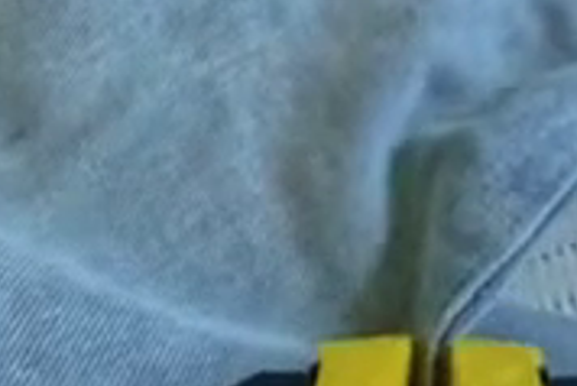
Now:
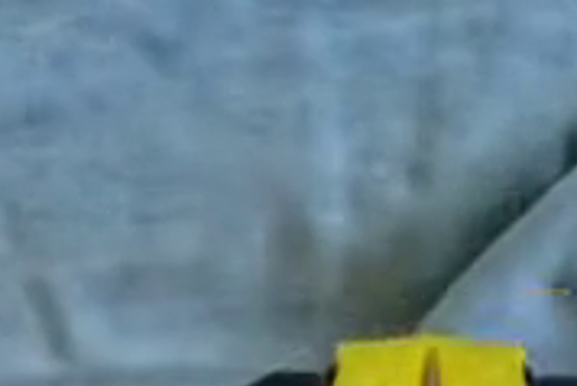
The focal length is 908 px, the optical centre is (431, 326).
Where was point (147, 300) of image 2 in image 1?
out of view
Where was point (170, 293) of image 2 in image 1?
out of view
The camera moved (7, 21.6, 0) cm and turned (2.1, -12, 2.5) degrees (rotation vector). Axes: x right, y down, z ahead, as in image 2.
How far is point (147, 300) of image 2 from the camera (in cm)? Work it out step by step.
Same point in image 1: out of view, so can't triangulate
Depth ≈ 23.1 cm
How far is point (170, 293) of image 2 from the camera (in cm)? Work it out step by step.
Same point in image 1: out of view, so can't triangulate
Depth ≈ 23.2 cm
